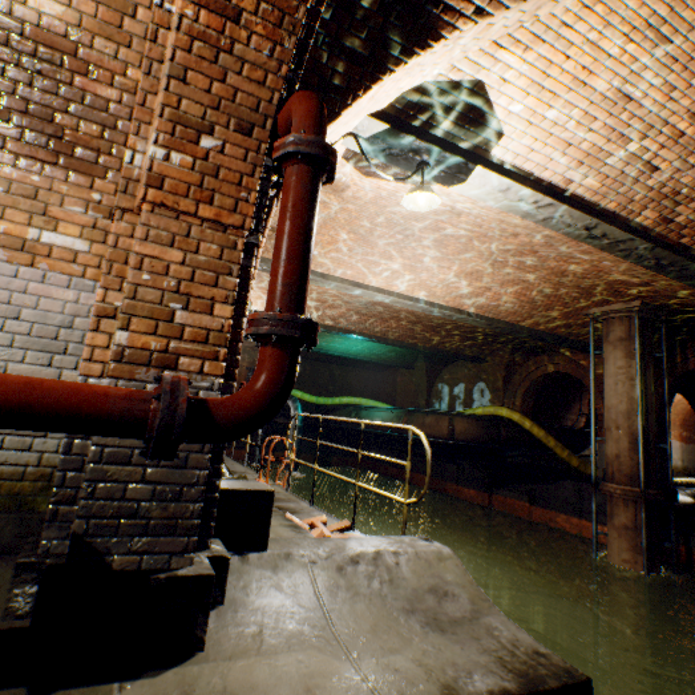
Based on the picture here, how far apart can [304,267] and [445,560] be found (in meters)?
2.97

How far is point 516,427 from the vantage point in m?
17.1

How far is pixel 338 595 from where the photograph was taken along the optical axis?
308 cm

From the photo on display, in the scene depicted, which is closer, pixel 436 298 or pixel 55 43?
pixel 55 43

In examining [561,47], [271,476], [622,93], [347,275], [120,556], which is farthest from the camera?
[271,476]

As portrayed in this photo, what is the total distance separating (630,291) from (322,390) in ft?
59.1

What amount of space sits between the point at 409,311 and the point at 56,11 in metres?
11.4

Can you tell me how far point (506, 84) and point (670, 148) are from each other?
2241 mm

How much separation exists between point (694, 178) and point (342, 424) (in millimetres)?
18551

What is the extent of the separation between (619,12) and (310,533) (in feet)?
17.8

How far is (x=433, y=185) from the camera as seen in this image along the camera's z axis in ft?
18.8

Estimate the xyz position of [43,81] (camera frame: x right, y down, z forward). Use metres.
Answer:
(-2.08, -1.82, 2.70)

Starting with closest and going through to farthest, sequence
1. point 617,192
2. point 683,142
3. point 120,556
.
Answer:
point 120,556 < point 683,142 < point 617,192

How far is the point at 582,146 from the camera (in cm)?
482

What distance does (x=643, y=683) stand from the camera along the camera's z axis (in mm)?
9465

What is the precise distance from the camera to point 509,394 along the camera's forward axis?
18.5m

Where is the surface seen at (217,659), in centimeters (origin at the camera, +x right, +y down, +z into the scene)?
(-71, 167, 233)

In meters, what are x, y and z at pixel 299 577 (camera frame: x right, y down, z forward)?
(-0.35, 1.64, 3.11)

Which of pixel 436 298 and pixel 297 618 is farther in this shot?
pixel 436 298

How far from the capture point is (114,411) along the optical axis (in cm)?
174

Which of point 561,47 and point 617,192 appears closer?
point 561,47

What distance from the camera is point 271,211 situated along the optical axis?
356cm

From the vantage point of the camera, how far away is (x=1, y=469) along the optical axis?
103 inches
